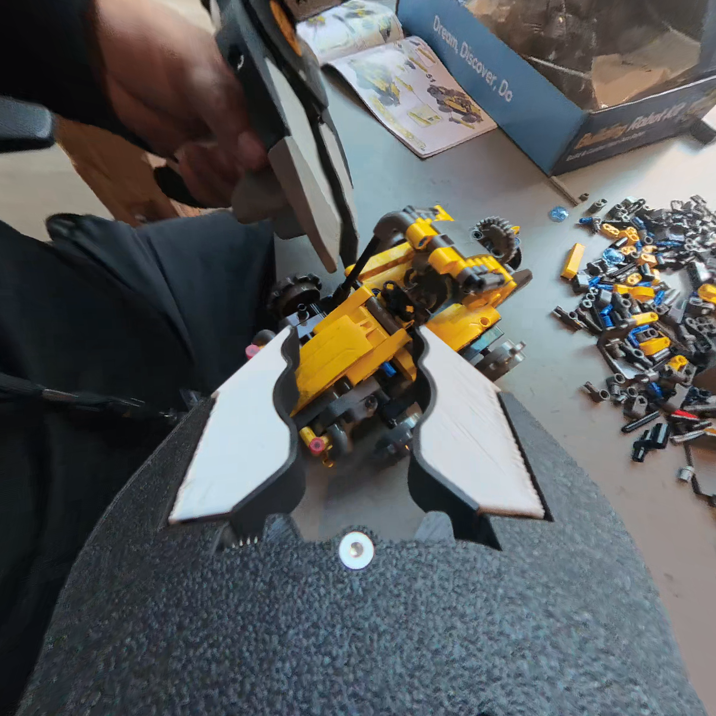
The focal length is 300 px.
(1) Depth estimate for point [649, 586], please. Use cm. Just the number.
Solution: 5.1
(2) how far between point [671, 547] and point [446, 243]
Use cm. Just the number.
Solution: 22.3
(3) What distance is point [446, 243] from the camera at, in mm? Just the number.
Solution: 136
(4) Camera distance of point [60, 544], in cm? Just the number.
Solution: 15.6
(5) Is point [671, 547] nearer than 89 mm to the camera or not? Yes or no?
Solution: No.
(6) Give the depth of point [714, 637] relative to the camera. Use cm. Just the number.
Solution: 16.2
